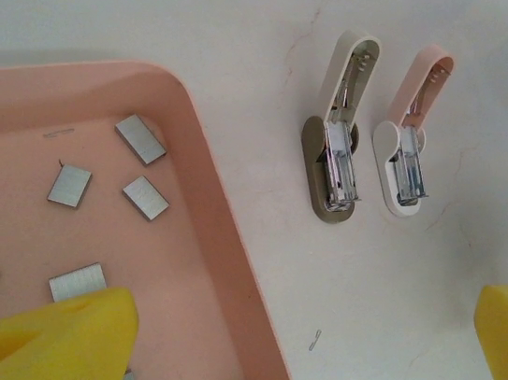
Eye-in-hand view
Width-wise, the staples comes in at 1.3cm.
Taking depth into account, the staples at pixel x=145, y=197 and the grey stapler at pixel x=336, y=155 are 10.9cm apart.
For the tiny loose staple versus the pink tray, the deeper object is the tiny loose staple.
Comparing how far the pink stapler at pixel x=409, y=146 and the staples are from the camera, the farther is the pink stapler.
The longest visible dimension of the staples is 2.0cm.
